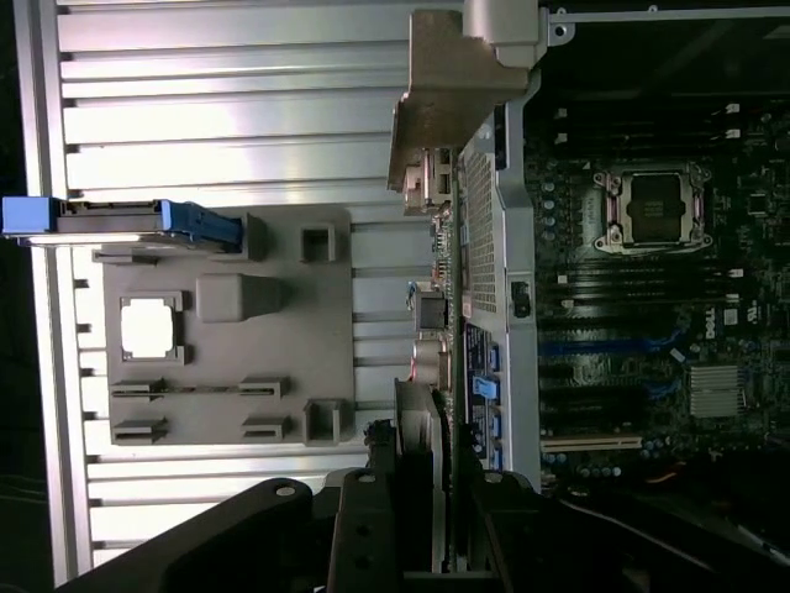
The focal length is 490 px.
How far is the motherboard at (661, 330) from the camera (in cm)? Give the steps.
Real size ≈ 30.9 cm
Opposite edges: (656, 102), (665, 474)
Apparent size = √((665 - 656)² + (474 - 102)²) = 372 px
Distance = focal length · real size / apparent size = 490 · 30.9 / 372 = 40.7 cm
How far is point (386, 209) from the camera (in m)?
0.43
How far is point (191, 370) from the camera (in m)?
0.43
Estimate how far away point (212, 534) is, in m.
0.09
